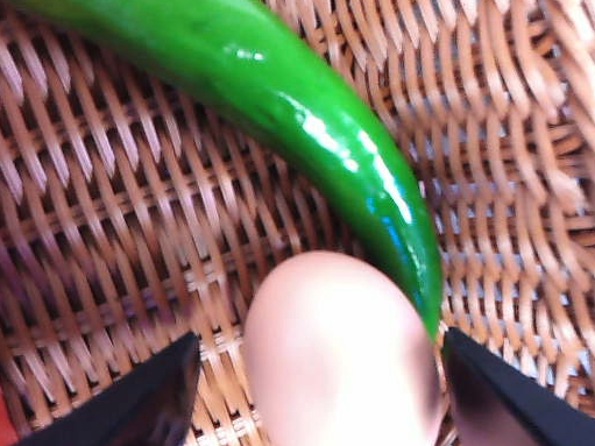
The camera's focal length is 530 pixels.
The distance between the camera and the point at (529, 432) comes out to 8 cm.
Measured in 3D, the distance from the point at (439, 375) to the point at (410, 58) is 8 cm.
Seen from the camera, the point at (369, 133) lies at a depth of 12 cm.
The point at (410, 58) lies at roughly 13 cm from the camera.
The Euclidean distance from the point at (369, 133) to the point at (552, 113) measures 4 cm.
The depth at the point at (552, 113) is 11 cm.
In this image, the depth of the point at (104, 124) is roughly 13 cm.
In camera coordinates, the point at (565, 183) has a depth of 11 cm.
